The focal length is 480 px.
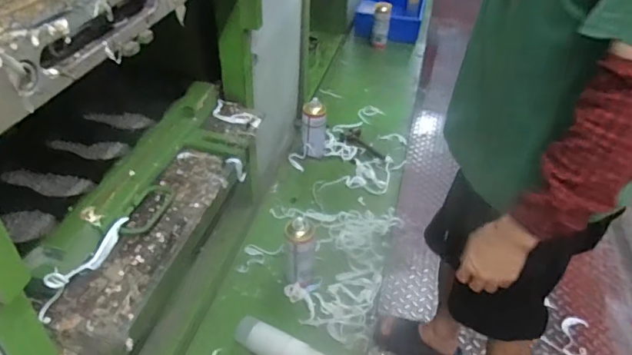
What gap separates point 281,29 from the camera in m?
1.248

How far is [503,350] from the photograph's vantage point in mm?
1051

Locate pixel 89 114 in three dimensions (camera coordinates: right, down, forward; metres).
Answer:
(-0.420, -0.116, 0.891)

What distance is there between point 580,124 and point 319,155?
34.00 inches

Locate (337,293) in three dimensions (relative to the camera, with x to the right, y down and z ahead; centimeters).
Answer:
(4.4, 24.1, 100.0)

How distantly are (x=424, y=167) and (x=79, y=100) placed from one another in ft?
4.884

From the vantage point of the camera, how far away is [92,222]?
2.148 feet

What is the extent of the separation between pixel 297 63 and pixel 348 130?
259 millimetres

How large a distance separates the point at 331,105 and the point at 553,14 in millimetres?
1017

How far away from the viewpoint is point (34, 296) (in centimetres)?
58.0

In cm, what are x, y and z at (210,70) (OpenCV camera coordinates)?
(-23.4, -23.7, 106.2)

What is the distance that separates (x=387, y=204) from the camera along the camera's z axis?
1.214m

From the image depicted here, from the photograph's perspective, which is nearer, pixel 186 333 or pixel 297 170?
pixel 186 333

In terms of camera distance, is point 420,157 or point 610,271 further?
point 420,157

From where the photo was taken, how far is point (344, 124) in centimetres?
151.1

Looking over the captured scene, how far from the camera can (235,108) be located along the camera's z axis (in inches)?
39.13

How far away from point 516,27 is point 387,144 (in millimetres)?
733

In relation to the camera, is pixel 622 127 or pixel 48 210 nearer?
pixel 622 127

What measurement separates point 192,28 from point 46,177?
16.58 inches

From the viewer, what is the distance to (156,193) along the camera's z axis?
756 millimetres

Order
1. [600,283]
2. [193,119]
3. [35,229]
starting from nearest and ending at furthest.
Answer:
[35,229]
[193,119]
[600,283]

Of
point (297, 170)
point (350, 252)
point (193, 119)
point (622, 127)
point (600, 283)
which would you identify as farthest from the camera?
point (600, 283)

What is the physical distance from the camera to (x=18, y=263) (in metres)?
0.418
